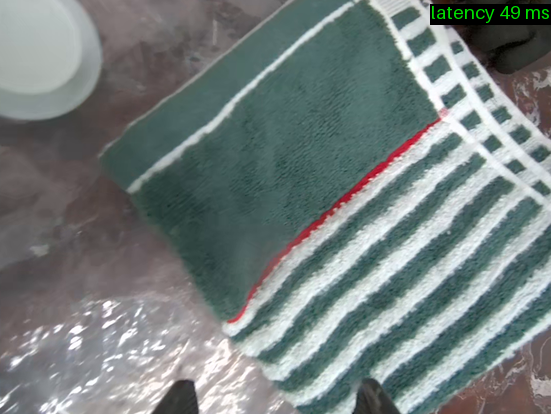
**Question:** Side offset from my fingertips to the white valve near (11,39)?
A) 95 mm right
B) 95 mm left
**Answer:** B

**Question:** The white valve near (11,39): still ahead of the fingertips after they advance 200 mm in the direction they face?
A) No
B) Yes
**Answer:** A

